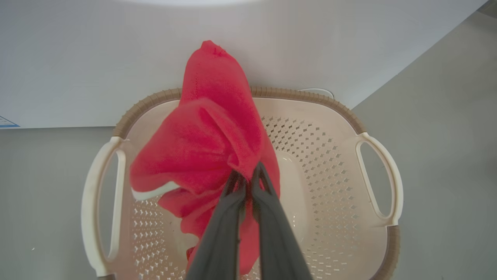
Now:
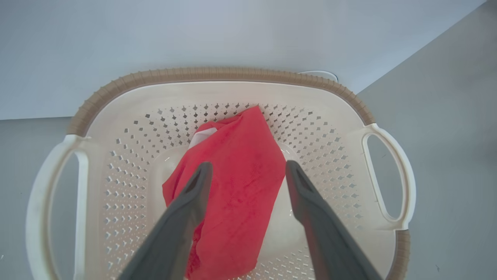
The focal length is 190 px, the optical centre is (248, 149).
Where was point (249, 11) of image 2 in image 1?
[258, 44]
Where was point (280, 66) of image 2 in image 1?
[283, 85]
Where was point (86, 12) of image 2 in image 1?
[135, 44]
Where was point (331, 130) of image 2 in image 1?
[329, 140]
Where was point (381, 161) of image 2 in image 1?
[383, 174]
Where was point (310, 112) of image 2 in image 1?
[309, 124]
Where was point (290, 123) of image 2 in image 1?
[292, 133]
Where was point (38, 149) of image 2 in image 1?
[73, 153]
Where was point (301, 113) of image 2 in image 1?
[301, 124]
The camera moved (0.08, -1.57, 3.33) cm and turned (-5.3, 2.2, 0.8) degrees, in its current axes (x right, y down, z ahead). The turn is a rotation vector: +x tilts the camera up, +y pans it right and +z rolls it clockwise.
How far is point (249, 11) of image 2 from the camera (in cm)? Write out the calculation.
Same point in image 1: (258, 44)
Lens distortion: small
Corrected for the turn = (258, 44) rotated by (5.3, -2.2, -0.8) degrees = (249, 20)
Shift in y = 20 - 11 = 9 px, too small to triangulate
Depth by eye ≈ 14.6 cm
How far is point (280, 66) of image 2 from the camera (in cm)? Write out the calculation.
Same point in image 1: (283, 85)
Lens distortion: small
Corrected for the turn = (283, 85) rotated by (5.3, -2.2, -0.8) degrees = (276, 65)
Shift in x = 276 - 280 = -4 px, too small to triangulate
Depth by eye ≈ 21.8 cm
